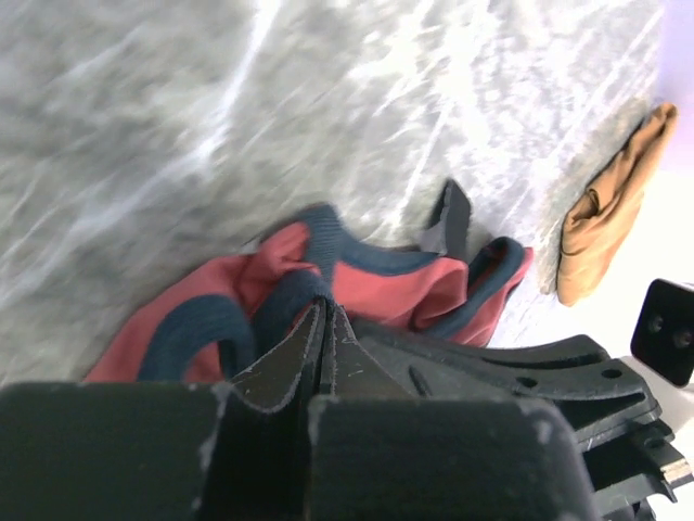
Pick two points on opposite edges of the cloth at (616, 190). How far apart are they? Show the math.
Physical size ≈ 24.3 cm
Endpoints: (557, 292), (668, 103)
Apparent size = sqrt((668 - 557)^2 + (292 - 103)^2) = 219 px
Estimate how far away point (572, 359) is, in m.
0.185
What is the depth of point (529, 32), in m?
0.219
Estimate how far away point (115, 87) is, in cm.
10.2
